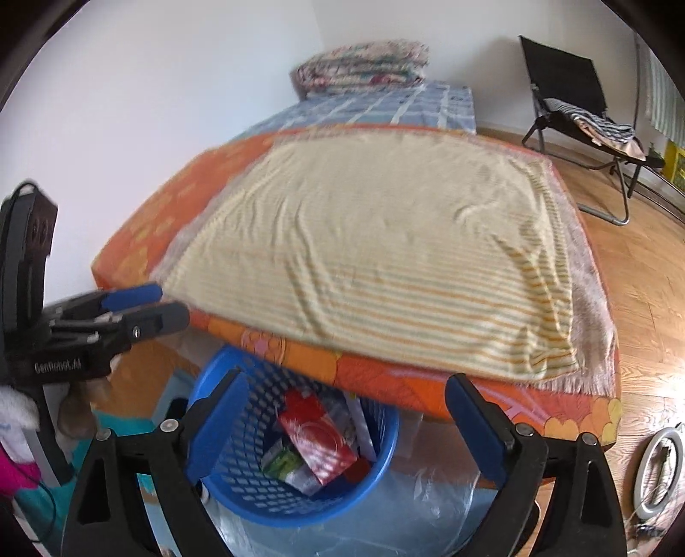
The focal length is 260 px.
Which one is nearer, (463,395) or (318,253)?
(463,395)

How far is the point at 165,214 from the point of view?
528mm

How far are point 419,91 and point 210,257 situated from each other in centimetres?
134.6

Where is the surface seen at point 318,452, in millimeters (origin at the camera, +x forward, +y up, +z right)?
(353, -236, -40)

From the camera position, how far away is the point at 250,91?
94.1 cm

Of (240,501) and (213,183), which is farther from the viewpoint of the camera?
(213,183)

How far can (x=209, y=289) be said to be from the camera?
30.4cm

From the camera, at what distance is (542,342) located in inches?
7.55

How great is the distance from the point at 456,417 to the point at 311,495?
39.6 cm

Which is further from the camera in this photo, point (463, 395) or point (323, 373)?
point (323, 373)

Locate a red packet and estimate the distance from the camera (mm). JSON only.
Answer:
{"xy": [319, 437], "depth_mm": 363}

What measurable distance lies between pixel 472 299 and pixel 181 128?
112.8 cm

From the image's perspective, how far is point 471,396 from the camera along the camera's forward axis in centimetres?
8.7

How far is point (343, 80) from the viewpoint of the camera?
1.11m

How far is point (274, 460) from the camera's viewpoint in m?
0.34

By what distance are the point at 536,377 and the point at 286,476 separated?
0.38m

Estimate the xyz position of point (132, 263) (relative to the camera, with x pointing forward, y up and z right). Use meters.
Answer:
(0.428, 0.073, -0.457)

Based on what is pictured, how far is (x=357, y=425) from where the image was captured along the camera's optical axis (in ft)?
1.29
